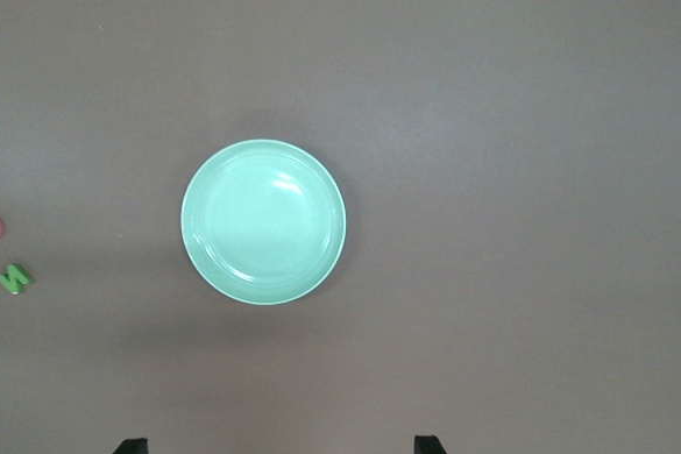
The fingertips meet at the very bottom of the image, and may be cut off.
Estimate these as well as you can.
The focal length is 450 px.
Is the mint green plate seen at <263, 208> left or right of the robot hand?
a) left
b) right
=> a
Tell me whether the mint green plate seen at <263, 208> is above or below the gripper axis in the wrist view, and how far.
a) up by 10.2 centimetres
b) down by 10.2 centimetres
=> a
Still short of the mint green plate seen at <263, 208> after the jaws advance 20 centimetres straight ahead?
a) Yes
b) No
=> a
